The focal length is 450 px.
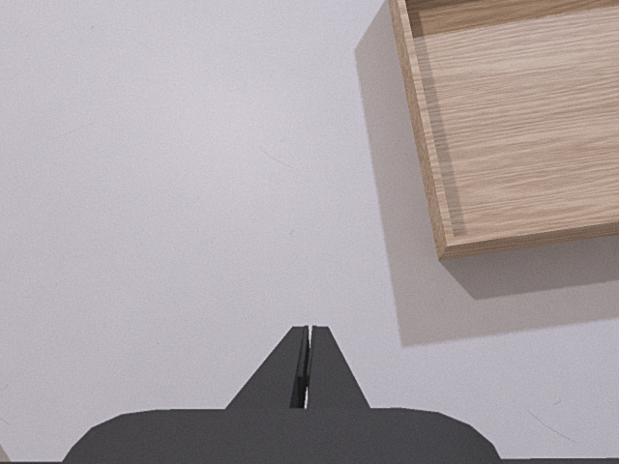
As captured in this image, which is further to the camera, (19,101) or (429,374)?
(19,101)

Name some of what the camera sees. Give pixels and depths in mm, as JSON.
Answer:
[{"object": "tray", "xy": [576, 116], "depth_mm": 231}]

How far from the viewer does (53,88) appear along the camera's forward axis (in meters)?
0.290

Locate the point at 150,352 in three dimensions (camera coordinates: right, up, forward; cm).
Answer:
(-8.1, -6.1, 23.5)

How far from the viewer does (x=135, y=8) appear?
0.298 metres

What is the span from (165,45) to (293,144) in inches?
4.30

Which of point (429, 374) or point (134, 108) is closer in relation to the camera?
point (429, 374)

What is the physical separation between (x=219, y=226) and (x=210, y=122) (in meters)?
0.065

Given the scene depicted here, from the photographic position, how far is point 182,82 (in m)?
0.277

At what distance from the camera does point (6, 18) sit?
31.1 cm

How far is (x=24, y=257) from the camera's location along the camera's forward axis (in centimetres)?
26.0

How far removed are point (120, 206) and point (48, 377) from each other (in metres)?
0.095

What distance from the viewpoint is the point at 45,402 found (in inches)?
9.29

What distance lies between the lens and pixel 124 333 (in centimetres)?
24.0

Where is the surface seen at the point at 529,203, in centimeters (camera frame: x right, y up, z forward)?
(11.4, 1.5, 22.3)

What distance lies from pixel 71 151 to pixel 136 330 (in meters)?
0.117

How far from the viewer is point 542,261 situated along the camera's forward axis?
0.217m
